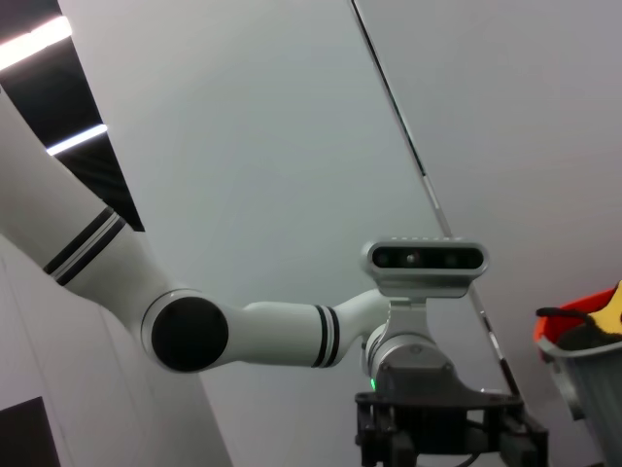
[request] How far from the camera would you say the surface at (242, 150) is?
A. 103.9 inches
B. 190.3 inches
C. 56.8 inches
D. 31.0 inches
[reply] D. 31.0 inches
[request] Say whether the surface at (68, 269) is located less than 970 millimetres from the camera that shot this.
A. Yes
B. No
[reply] A. Yes
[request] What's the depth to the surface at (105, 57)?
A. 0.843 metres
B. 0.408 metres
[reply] A. 0.843 metres
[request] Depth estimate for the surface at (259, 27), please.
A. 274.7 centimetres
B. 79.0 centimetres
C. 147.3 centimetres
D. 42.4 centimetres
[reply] B. 79.0 centimetres
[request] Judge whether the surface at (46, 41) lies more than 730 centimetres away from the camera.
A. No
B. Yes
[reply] A. No
